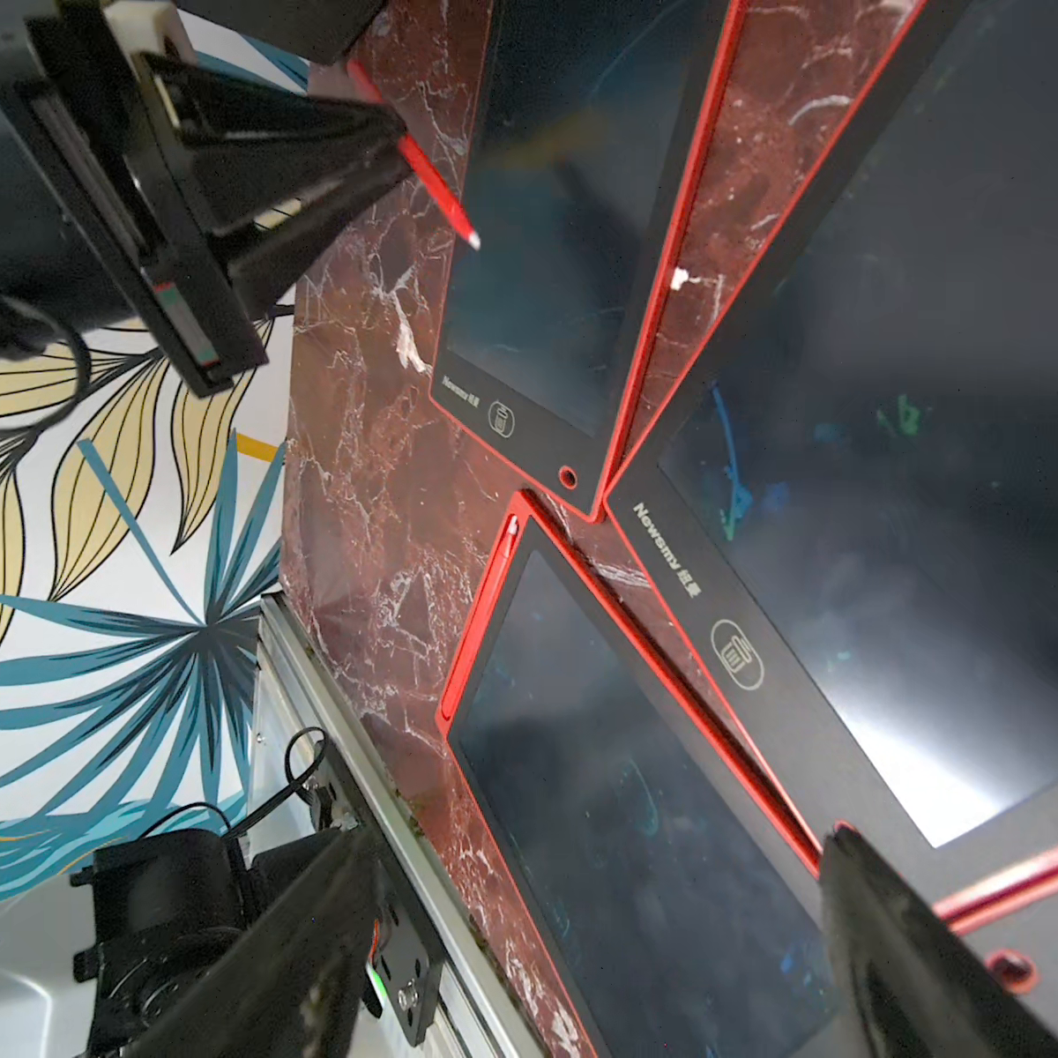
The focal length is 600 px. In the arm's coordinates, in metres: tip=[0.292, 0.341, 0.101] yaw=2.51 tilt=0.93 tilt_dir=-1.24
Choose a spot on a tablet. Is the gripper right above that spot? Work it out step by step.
Tablet: pixel (604, 78)
Going straight down, the gripper lands at: (843, 736)
Gap right in the picture: about -0.081 m
Gap up in the picture: about 0.197 m
Picture right, in the arm's axes = (cos(yaw), sin(yaw)) = (cos(2.51), sin(2.51)) = (-0.807, 0.590)
Picture up, in the arm's axes = (-sin(yaw), cos(yaw)) = (-0.590, -0.807)
Move = gap right * picture right + gap up * picture up = -0.081 * (-0.807, 0.590) + 0.197 * (-0.590, -0.807) = (-0.051, -0.207) m
New position = tip + move = (0.292, 0.341) + (-0.051, -0.207) = (0.241, 0.134) m
Distance to move = sqrt((-0.051)^2 + (-0.207)^2) = 0.213 m
Lined up (within 0.02 m)? 0.213 >= 0.02, so no
